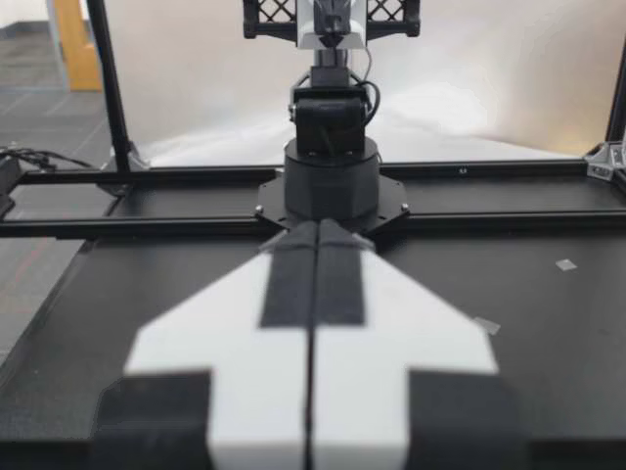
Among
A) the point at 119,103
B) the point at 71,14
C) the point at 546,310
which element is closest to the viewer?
the point at 546,310

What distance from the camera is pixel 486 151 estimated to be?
3.268ft

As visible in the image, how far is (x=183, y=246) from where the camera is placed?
0.759 metres

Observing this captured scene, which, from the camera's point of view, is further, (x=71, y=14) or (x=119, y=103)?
(x=71, y=14)

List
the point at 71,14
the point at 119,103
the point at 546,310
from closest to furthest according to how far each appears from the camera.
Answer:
the point at 546,310 < the point at 119,103 < the point at 71,14

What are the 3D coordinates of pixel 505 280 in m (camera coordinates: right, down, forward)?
(0.208, 0.039, 0.666)

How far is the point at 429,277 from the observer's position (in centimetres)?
67.7

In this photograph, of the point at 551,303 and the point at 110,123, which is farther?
the point at 110,123

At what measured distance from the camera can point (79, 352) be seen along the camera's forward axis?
57.6 centimetres

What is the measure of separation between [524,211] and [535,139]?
0.283 metres

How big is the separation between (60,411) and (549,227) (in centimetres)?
58.5

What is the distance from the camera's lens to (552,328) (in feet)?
1.931

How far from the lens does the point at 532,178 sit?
0.908 meters

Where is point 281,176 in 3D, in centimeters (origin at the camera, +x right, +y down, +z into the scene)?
(-4.1, -9.6, 88.7)

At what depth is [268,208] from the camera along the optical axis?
793 mm

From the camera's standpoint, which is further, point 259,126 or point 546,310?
point 259,126

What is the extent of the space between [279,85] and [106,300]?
0.470 m

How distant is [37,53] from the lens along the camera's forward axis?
3640 millimetres

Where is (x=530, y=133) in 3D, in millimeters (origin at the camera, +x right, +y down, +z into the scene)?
(356, -179, 1005)

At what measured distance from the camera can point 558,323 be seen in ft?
1.951

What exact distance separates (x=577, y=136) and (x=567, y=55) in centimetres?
12.9

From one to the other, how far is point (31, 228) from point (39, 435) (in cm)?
37.6

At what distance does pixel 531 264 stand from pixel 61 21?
2.962m
